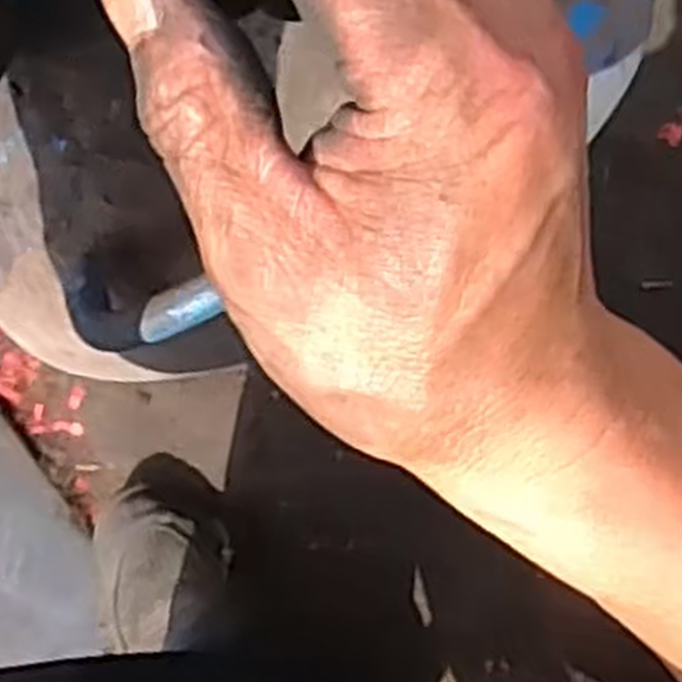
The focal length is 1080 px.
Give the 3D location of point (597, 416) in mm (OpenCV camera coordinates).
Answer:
(51, 15, 211)

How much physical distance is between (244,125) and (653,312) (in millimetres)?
548

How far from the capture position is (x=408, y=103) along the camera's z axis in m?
0.171

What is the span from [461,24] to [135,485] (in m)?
0.639

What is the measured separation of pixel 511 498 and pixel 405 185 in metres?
0.076

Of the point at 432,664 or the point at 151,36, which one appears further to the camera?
the point at 432,664

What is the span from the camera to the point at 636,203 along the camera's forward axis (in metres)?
0.685

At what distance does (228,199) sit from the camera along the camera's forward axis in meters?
0.191

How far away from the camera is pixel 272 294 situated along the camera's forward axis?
0.632 feet

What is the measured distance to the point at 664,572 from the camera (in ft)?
0.722

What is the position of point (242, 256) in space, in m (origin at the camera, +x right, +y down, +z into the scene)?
(-0.017, -0.015, 0.192)

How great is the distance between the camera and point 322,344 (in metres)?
0.196

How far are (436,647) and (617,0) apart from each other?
1.675 feet

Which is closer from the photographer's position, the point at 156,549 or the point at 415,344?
the point at 415,344

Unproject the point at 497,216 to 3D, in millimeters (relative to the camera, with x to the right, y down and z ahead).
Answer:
(26, -21, 177)

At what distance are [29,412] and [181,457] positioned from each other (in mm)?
113

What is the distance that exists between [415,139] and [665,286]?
552 millimetres

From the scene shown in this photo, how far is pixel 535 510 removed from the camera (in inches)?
8.57

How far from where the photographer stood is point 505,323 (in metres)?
0.191

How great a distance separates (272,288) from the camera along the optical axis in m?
0.192
